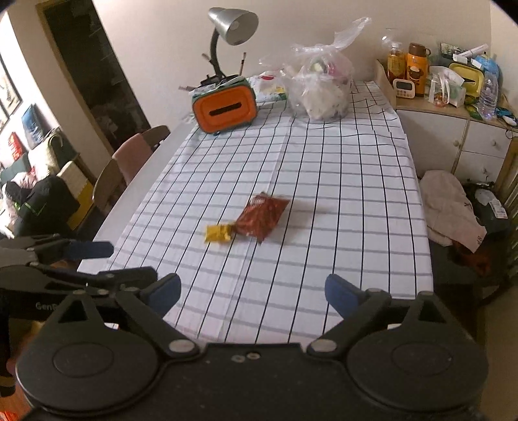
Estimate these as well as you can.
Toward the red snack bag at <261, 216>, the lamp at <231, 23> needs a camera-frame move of 3 in to the right, 23 in down and 5 in back.
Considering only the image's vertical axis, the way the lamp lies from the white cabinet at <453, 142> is up.
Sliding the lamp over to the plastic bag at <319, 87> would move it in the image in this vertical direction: down.
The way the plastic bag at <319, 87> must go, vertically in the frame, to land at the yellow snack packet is down.
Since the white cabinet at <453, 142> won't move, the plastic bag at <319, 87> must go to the right in the image to meet it.
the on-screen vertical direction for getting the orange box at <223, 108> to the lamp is up
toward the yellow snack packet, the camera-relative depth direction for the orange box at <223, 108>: closer
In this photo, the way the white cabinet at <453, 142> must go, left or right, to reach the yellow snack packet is left.
